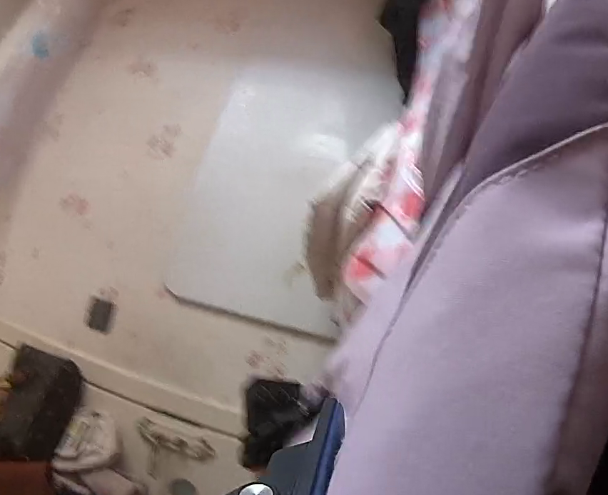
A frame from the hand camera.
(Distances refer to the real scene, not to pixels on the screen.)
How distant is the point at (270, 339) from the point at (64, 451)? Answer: roughly 0.63 meters
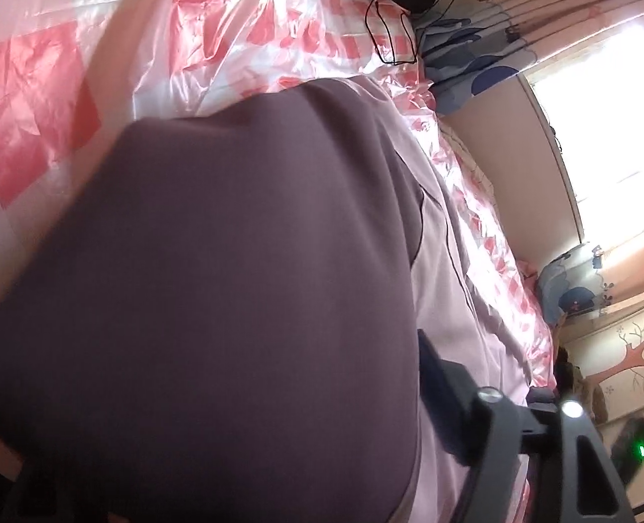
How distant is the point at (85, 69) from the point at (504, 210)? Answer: roughly 1.40 meters
